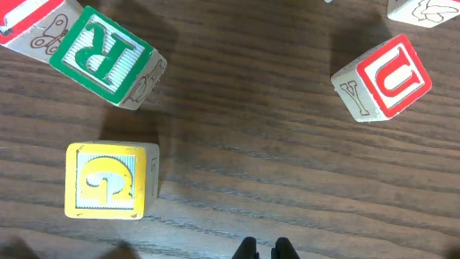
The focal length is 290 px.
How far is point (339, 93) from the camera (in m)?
0.159
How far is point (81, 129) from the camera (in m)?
0.141
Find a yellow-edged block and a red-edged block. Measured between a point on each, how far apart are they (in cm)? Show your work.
Yellow-edged block: at (113, 168), depth ≈ 11.6 cm
Red-edged block: at (27, 17), depth ≈ 10.7 cm
Offset in the image plane ≈ 6.3 cm
Depth offset = 11.6 - 10.7 = 0.9 cm
Distance = sqrt(offset in the image plane^2 + depth offset^2) = sqrt(6.3^2 + 0.9^2) = 6.4 cm
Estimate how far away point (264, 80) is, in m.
0.154
